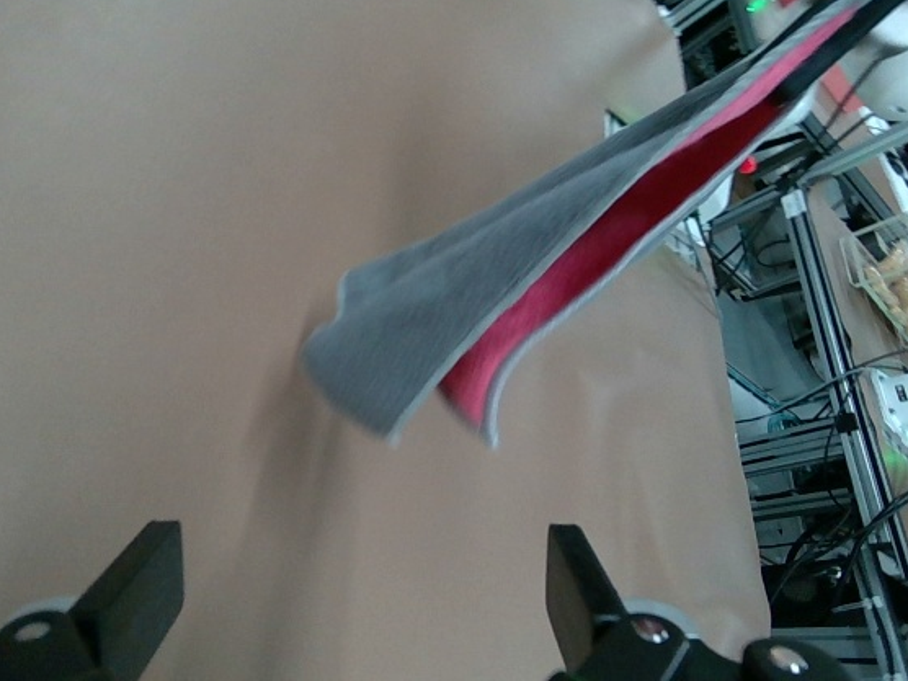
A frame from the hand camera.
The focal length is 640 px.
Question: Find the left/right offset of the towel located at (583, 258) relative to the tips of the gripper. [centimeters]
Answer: Roughly 8.4 cm right for the towel located at (583, 258).

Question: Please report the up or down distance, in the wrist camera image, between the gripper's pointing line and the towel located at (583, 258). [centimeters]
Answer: Around 6.9 cm up, I think.

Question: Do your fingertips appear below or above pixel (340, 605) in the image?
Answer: The fingertips appear above pixel (340, 605) in the image.

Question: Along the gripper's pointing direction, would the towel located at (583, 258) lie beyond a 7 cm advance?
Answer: Yep

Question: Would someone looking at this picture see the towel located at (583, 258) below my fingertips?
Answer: Nope.

